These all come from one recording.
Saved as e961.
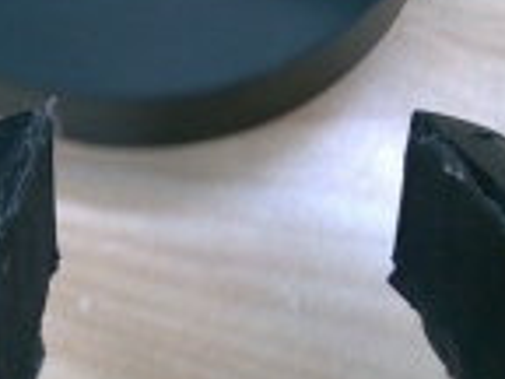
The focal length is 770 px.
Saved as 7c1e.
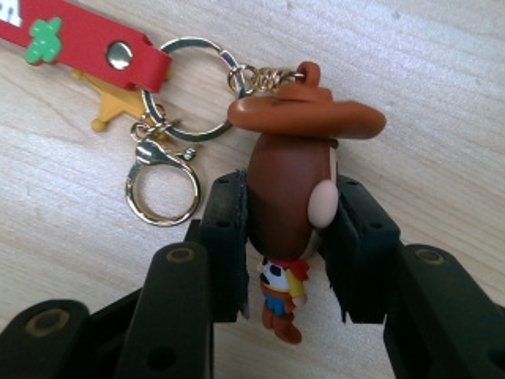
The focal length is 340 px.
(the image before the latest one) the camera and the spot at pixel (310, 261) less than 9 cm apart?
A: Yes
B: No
B
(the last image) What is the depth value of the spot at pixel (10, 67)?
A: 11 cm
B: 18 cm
A
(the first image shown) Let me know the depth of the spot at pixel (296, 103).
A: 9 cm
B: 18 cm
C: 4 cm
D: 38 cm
B
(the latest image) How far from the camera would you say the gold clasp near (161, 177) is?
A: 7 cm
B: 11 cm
B
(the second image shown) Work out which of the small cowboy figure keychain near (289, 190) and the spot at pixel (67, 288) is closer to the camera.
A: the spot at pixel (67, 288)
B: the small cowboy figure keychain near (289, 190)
B
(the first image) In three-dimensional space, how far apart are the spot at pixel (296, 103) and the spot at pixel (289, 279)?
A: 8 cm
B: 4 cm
B
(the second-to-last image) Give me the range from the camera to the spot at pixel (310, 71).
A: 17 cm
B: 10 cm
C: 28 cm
A
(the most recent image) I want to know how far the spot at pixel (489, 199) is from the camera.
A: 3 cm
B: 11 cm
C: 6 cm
B
